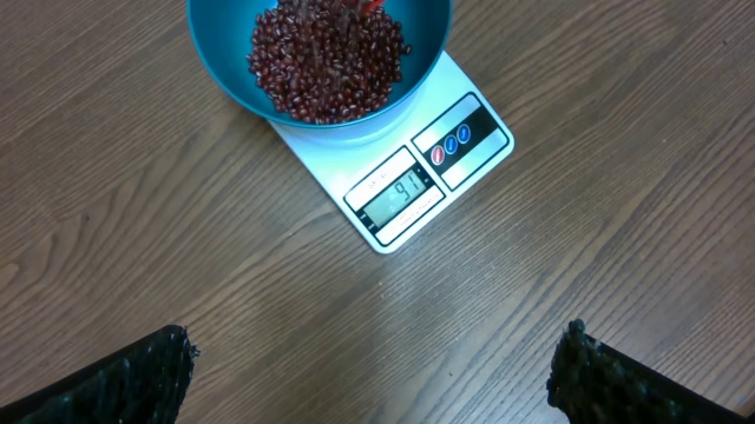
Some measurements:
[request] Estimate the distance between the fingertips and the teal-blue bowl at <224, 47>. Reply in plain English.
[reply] The gap between the jaw tips and the teal-blue bowl at <224, 47> is about 9.8 in.
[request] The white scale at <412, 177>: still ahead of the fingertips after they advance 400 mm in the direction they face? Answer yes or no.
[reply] No
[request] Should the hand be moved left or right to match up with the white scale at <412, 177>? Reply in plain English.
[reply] The lateral correction needed for the white scale at <412, 177> is to the right.
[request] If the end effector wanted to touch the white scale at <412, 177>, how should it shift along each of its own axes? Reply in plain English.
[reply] The TCP reaches the white scale at <412, 177> after a tool-frame translation of 1.1 in right, 1.6 in down and 8.9 in forward.
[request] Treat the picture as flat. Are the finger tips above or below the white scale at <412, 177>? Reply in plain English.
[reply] The finger tips appear below the white scale at <412, 177> in the picture.
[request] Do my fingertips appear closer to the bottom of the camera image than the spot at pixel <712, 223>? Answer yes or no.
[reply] Yes.
